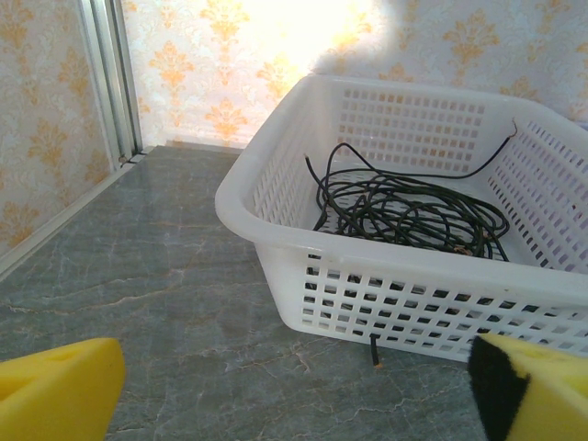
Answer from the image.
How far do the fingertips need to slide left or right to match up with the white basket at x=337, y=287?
2.2 cm right, approximately.
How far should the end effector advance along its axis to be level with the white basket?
Something like 8.3 cm.
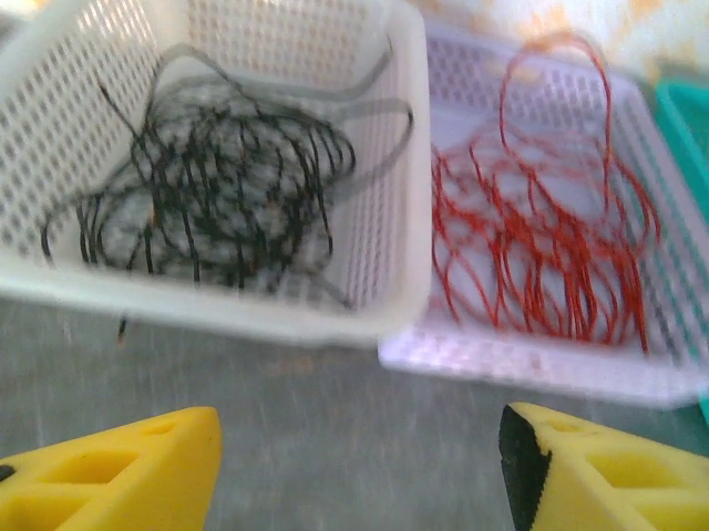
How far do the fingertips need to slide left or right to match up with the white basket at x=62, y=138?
19.7 cm left, approximately.
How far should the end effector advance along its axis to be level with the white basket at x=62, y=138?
Something like 22.6 cm.
